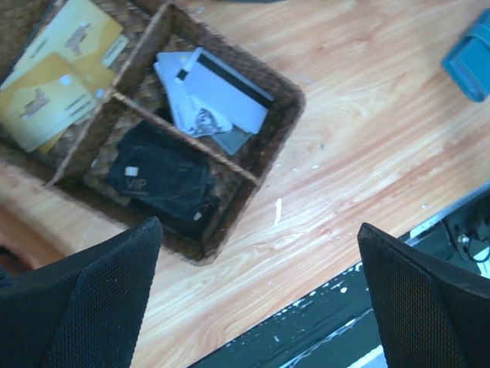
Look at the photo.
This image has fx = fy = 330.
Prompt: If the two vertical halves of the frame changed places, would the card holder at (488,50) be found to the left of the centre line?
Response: yes

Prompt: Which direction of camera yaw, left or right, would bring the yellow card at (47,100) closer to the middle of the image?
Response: left

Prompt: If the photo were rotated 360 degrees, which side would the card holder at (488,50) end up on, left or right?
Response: right

